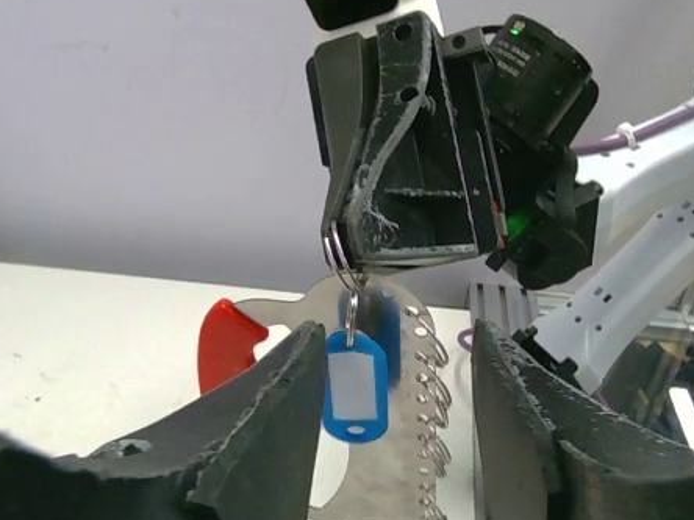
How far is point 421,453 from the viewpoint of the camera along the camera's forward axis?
0.211m

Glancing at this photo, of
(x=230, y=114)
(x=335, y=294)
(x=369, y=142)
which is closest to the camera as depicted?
(x=335, y=294)

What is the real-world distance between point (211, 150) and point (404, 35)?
0.563m

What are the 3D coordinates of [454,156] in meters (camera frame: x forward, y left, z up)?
(0.240, -0.042, 0.041)

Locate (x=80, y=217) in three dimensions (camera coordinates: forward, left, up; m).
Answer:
(0.862, 0.360, 0.057)

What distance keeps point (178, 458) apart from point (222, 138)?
724mm

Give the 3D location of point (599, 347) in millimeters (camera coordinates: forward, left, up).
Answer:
(472, -201, -70)

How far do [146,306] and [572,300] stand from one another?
514 mm

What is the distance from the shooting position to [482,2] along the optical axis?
0.636 meters

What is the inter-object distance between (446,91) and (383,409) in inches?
5.20

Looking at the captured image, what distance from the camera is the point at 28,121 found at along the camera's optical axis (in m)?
0.795

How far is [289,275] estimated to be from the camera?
0.855 metres

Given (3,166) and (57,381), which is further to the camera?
(3,166)

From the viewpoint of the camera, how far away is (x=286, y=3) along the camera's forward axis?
0.662 meters

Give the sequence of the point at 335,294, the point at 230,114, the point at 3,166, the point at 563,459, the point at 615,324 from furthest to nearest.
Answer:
the point at 3,166 > the point at 230,114 > the point at 615,324 > the point at 335,294 > the point at 563,459

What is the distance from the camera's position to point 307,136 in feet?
2.428

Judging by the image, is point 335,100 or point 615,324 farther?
point 615,324

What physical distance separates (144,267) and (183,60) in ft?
1.015

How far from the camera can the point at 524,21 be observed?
12.48 inches

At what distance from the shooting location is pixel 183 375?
67.4 centimetres

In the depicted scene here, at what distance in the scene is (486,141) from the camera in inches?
9.87

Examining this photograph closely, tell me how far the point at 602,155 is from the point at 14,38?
68.0 cm

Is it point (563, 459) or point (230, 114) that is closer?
point (563, 459)
